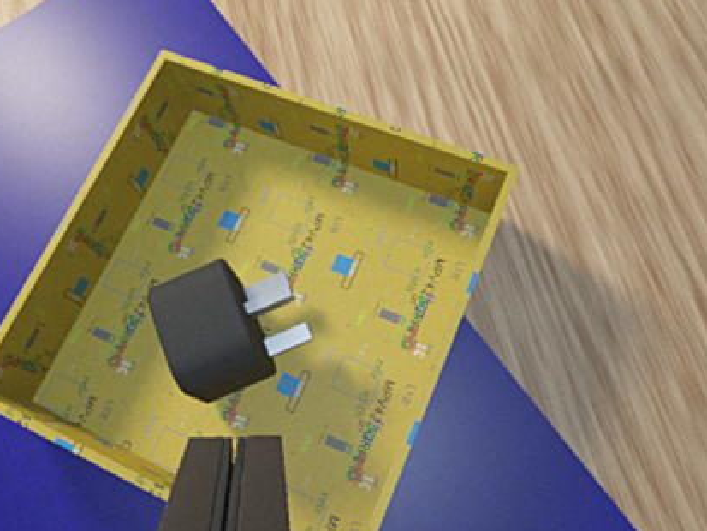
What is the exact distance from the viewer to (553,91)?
0.284 metres

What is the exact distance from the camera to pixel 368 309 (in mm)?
253

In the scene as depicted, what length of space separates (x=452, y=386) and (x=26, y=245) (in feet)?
0.627

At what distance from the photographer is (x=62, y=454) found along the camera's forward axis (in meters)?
0.244

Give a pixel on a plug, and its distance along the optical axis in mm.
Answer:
[219,329], 207 mm

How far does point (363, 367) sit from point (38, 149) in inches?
7.14

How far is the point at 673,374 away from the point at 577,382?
1.34 inches

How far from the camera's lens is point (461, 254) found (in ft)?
0.846

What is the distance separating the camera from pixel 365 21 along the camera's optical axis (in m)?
0.301

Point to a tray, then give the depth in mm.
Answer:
(266, 211), 268 mm

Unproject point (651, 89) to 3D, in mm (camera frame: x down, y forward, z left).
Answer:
(-74, 282, -126)

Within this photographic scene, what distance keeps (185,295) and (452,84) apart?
0.155 meters

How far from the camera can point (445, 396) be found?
244 mm

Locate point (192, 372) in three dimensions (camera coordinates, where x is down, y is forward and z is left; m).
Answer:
(0.035, 0.205, 0.052)

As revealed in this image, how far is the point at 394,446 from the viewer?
236mm

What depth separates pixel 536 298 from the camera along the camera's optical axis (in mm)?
256
